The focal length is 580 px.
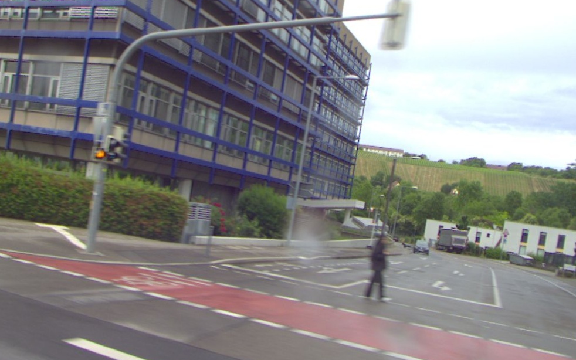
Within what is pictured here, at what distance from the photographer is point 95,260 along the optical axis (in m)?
12.8

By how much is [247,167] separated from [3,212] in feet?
59.7

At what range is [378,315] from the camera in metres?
11.5

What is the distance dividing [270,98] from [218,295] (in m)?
26.7

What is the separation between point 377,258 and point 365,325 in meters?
4.26

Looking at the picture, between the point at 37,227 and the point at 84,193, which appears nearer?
the point at 37,227

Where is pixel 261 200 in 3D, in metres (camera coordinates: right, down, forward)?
(-1.42, 1.03, 29.75)

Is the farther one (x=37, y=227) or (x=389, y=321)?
(x=37, y=227)

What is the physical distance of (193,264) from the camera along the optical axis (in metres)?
15.3

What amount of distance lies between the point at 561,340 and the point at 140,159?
17731 millimetres

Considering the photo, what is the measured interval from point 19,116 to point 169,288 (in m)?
17.3

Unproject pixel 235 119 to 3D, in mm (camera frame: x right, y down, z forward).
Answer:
(-3115, -3337, 33378)

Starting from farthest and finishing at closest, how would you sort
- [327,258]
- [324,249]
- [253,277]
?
[324,249] → [327,258] → [253,277]

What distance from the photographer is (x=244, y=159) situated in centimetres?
3282

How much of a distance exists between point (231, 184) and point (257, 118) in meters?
4.37

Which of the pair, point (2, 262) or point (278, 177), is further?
point (278, 177)

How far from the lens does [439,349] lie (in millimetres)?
8670

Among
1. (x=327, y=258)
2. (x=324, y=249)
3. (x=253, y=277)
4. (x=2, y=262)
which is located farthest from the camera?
(x=324, y=249)

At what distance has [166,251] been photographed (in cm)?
1641

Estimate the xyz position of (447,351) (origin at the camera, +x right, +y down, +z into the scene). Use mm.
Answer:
(2287, 2406, 8655)

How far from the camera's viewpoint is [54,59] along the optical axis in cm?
2341

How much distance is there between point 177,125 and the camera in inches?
1011

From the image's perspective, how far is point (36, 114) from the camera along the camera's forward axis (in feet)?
78.3
